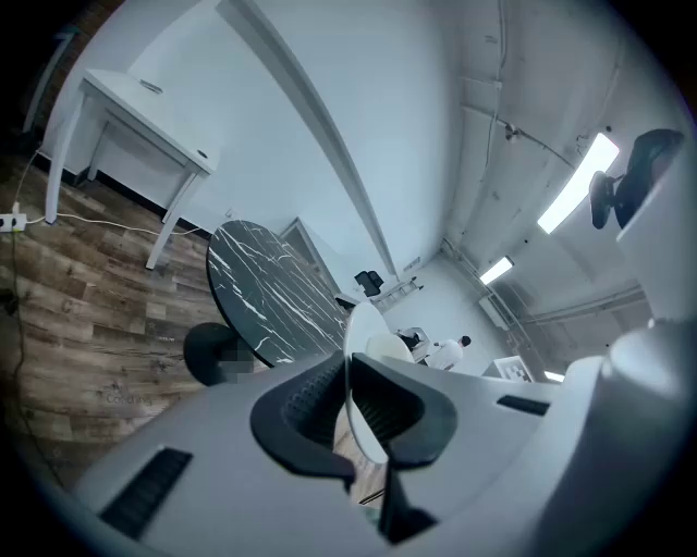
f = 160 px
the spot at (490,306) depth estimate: 301.7 centimeters.
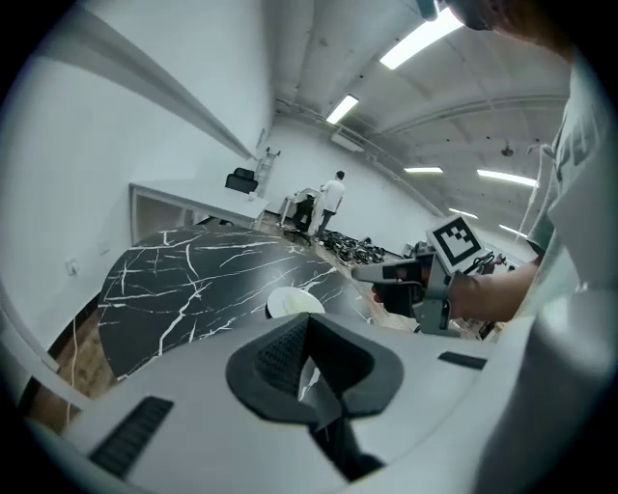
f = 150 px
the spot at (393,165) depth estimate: 389.8 centimeters.
